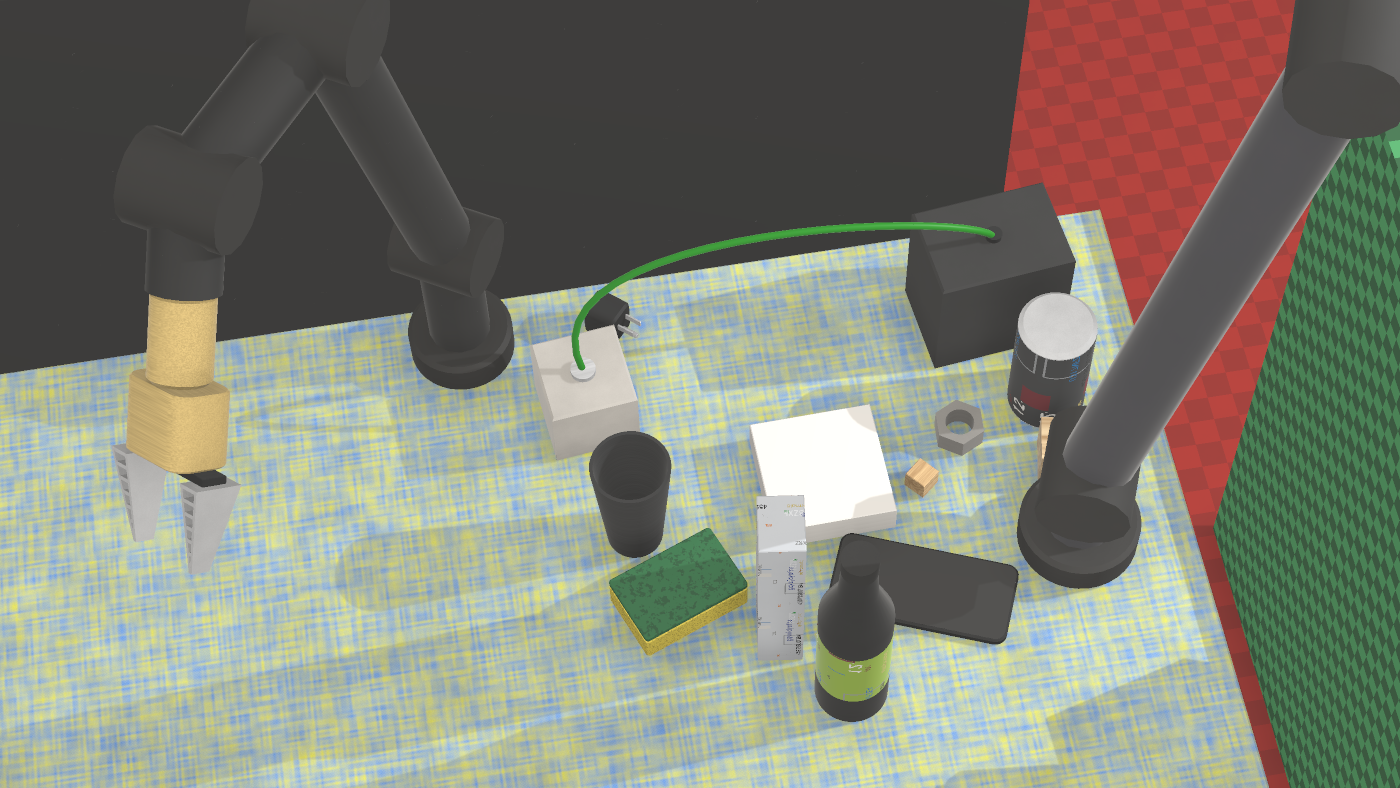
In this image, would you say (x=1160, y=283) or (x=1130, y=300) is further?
(x=1130, y=300)

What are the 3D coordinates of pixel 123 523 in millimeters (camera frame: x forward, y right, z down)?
(2379, -489, 110)

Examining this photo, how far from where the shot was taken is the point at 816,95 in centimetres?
281.6

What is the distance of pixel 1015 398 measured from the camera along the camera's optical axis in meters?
2.396

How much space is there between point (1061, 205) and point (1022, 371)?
1.061m

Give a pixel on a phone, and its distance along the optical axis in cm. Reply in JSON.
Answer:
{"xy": [943, 589], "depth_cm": 232.6}

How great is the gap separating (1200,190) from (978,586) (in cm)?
119.5

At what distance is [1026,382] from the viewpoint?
7.738 feet

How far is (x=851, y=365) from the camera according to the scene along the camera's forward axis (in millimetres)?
2447

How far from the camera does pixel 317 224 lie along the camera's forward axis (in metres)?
2.862

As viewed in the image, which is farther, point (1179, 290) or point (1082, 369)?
point (1082, 369)

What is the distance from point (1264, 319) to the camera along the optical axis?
10.801 feet

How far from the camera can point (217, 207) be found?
1.841 meters

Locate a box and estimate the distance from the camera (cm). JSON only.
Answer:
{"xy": [827, 470], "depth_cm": 235.9}

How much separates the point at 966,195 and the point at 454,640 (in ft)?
3.115

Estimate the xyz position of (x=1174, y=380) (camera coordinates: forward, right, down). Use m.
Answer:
(2.065, 0.349, -0.010)

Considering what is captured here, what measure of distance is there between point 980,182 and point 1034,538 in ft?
2.507

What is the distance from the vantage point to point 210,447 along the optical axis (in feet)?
6.258
